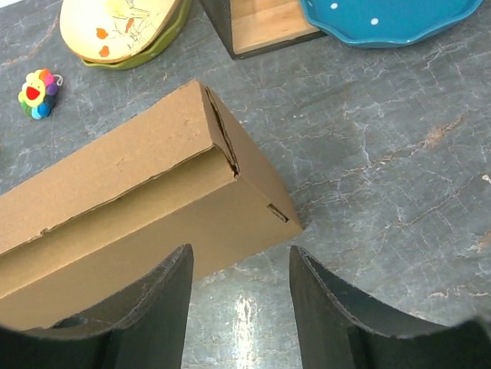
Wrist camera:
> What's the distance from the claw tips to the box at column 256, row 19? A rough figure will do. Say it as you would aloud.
thirty-four centimetres
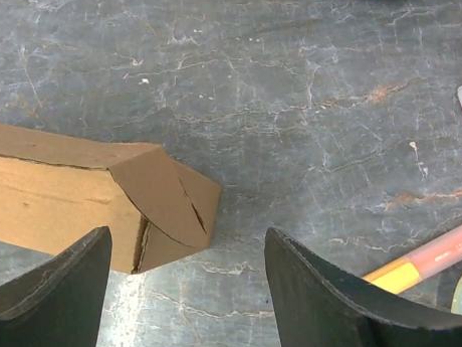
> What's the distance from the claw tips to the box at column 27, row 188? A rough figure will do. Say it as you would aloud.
eleven centimetres
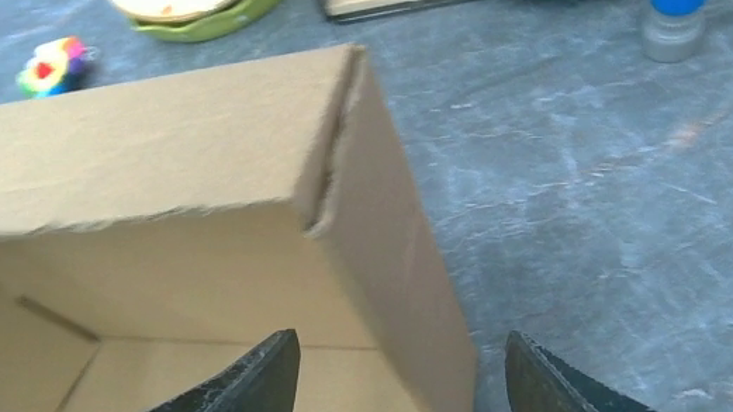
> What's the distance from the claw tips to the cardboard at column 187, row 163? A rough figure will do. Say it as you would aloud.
seven centimetres
